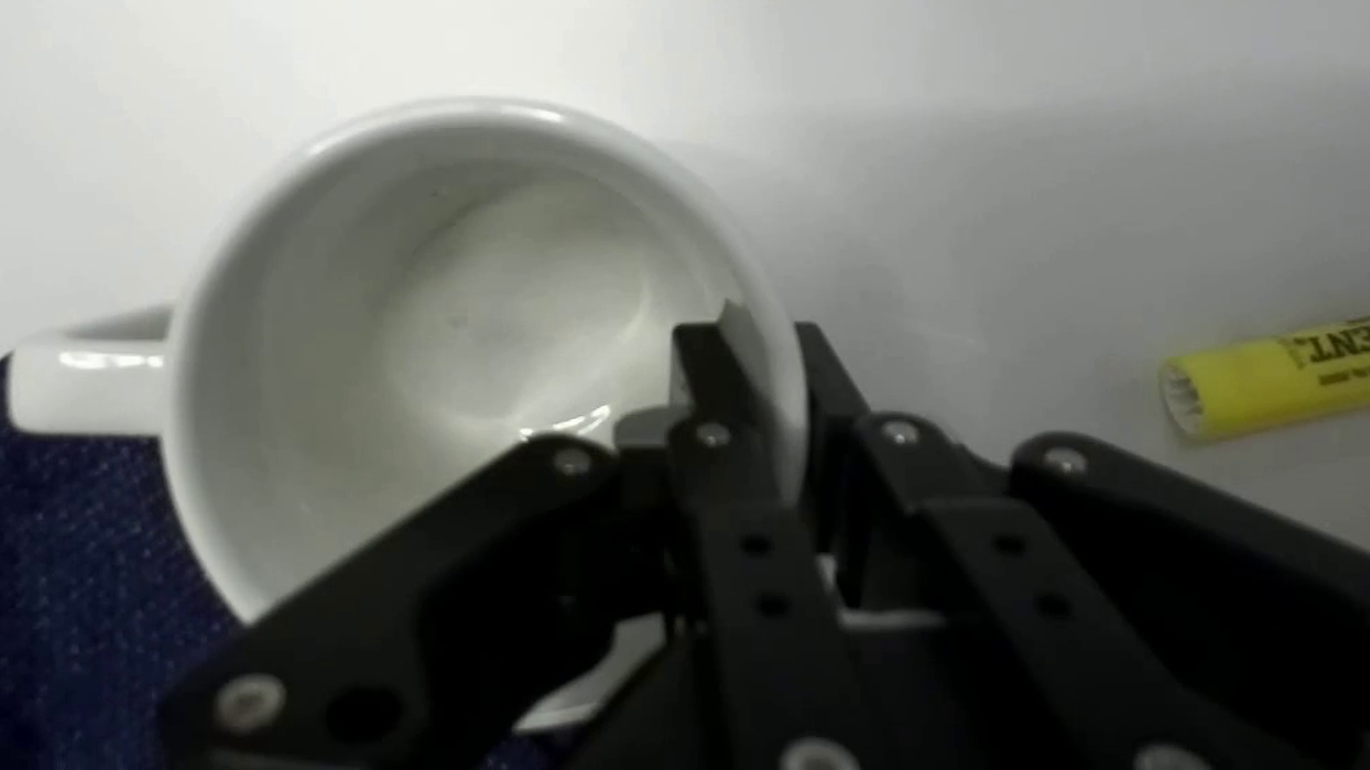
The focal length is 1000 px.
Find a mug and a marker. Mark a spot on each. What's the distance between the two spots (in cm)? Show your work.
Mug: pixel (502, 295), depth ≈ 21.8 cm
Marker: pixel (1304, 372), depth ≈ 20.8 cm
Difference across the image ≈ 16.8 cm
Depth difference = 21.8 − 20.8 = 1.0 cm
Distance = √(difference across the image² + depth difference²) = √(16.8² + 1.0²) = 16.8 cm
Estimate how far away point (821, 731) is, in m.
0.072
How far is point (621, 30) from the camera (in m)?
0.220
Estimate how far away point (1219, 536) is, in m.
0.105
